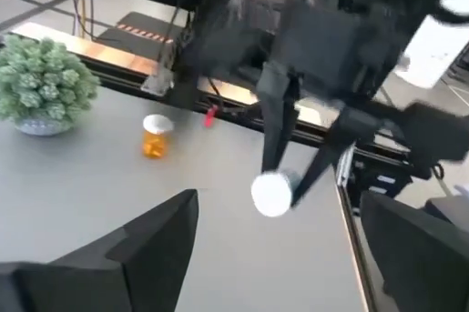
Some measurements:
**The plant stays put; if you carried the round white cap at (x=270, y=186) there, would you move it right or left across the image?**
left

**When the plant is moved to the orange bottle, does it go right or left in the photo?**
right

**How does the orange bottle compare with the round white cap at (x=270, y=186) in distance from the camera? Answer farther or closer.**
farther

